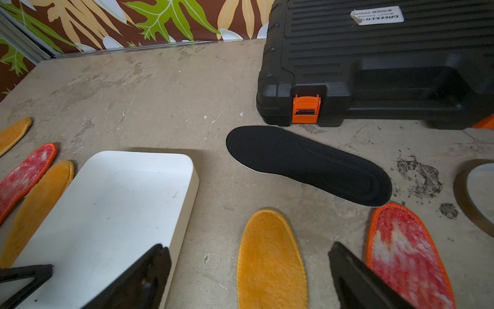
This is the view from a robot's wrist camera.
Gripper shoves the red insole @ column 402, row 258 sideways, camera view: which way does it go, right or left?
right
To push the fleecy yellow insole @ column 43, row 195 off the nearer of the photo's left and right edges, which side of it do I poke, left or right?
right
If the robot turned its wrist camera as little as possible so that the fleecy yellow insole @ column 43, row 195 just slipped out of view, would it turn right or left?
right
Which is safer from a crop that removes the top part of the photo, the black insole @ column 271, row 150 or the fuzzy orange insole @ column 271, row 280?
the fuzzy orange insole
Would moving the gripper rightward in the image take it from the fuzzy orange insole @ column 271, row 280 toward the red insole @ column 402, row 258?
yes
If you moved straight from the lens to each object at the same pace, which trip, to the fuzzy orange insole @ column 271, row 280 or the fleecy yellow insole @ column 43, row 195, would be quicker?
the fuzzy orange insole
